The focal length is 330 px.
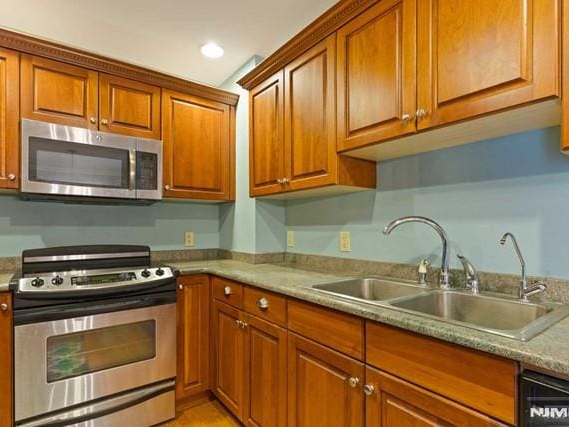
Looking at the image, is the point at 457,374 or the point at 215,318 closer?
the point at 457,374

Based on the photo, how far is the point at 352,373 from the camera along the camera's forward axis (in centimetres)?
122

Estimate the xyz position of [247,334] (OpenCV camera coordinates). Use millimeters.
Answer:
(-207, 672, 1819)

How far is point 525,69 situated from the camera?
1.06m

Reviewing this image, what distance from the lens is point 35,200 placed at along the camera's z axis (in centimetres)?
213

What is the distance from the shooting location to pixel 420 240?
1.71 meters

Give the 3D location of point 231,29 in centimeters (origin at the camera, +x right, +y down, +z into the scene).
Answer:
(-35, -120, 213)

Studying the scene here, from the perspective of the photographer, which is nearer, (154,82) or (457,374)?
(457,374)

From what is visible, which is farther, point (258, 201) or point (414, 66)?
point (258, 201)

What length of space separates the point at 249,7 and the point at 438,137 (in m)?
1.32

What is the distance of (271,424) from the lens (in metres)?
1.61

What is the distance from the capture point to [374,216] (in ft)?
6.39

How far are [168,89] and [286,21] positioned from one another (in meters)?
0.96

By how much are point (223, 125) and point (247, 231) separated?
892 mm

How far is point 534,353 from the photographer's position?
78cm

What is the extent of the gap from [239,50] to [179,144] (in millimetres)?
813

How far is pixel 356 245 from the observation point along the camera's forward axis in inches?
80.2

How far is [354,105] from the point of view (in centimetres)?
162

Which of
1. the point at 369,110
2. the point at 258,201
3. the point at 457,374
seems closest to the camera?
the point at 457,374

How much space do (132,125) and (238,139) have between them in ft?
2.63

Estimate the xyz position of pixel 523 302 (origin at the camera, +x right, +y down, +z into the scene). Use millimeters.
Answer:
(871, 325, 1239)

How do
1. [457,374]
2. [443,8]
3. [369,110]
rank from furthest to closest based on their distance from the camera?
[369,110] → [443,8] → [457,374]

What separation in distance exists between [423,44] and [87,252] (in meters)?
2.25
